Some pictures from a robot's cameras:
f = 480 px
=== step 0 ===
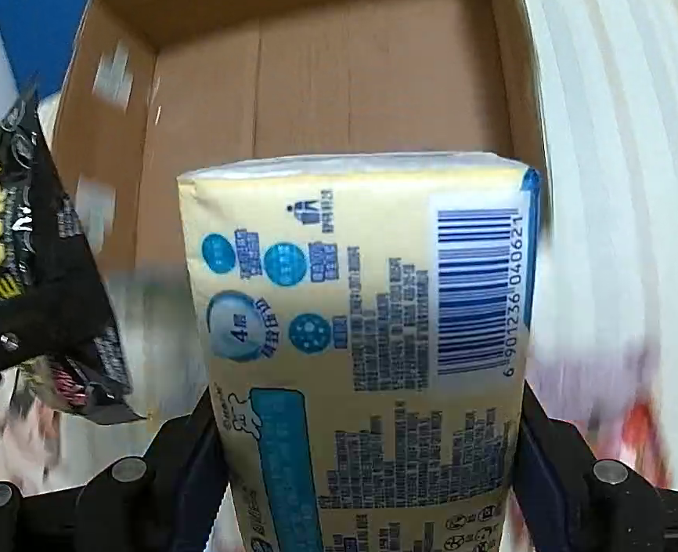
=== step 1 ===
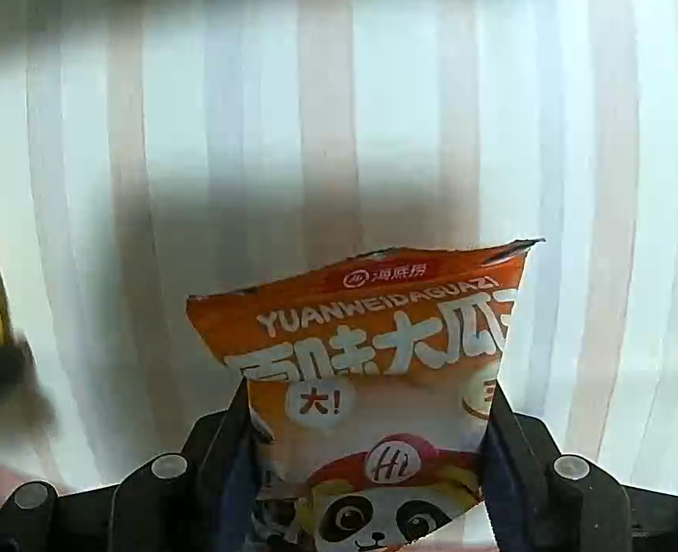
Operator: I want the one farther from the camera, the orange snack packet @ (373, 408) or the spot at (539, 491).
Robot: orange snack packet @ (373, 408)
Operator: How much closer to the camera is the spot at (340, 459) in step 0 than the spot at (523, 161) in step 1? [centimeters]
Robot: 5.2
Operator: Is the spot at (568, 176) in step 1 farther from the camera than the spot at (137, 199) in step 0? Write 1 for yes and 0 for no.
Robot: 0
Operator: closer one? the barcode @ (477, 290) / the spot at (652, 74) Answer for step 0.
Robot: barcode @ (477, 290)
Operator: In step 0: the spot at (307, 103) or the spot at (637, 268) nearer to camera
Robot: spot at (637, 268)
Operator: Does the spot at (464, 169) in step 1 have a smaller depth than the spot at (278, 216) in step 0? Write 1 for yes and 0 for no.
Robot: 0
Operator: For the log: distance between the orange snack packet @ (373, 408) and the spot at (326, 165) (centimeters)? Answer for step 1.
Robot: 8.5
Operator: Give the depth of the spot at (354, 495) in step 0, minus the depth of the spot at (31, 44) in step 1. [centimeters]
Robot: -5.8
